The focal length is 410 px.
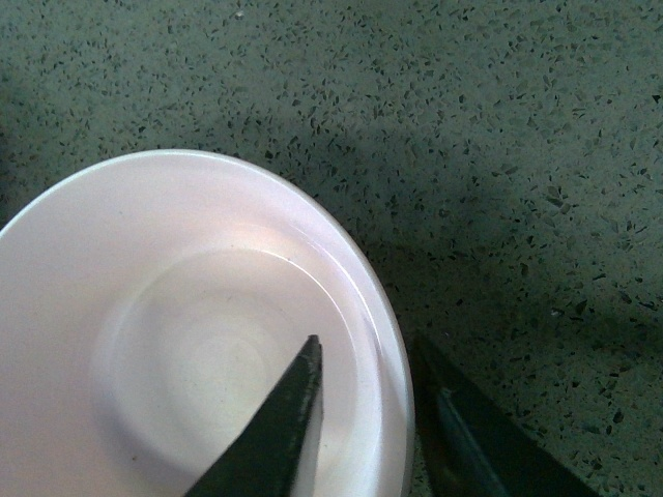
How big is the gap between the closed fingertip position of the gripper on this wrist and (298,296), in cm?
3.4

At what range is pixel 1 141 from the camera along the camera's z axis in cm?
16.1

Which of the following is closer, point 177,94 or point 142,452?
point 142,452

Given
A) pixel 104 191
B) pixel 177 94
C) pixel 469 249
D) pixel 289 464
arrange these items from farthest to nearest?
pixel 177 94 > pixel 469 249 > pixel 104 191 > pixel 289 464

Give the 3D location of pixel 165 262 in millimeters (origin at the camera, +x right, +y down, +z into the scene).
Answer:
(-52, 3, 127)

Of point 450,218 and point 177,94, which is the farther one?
point 177,94

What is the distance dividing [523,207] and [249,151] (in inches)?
3.53

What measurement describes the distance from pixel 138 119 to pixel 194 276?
6.7 centimetres

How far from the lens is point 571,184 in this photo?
11.8 cm

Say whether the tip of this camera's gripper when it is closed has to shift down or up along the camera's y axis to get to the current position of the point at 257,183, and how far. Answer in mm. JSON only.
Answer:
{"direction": "up", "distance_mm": 37}

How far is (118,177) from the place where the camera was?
3.79 inches

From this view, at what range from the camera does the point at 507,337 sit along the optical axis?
11.5 cm

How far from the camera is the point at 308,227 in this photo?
0.322 feet

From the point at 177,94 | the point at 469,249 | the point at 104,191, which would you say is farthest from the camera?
the point at 177,94

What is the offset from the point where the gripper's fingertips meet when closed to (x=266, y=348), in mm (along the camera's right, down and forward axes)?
(-28, 7, 27)

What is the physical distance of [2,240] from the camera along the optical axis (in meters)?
0.096

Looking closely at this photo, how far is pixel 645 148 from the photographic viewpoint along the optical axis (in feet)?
0.379

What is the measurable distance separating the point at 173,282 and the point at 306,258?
1.71 inches

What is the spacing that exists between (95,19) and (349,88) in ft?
0.374

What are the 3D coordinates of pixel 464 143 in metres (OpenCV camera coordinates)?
(0.041, -0.034, 0.127)

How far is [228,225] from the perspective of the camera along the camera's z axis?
122mm

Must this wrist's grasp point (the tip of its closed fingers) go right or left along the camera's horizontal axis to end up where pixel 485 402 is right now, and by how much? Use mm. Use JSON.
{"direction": "right", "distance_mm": 20}

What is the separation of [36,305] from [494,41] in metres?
0.157

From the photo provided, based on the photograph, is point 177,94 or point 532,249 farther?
point 177,94

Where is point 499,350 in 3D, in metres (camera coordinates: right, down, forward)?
(0.047, 0.027, 0.115)

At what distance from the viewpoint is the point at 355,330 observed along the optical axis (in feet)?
0.399

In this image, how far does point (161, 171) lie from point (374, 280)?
5.6cm
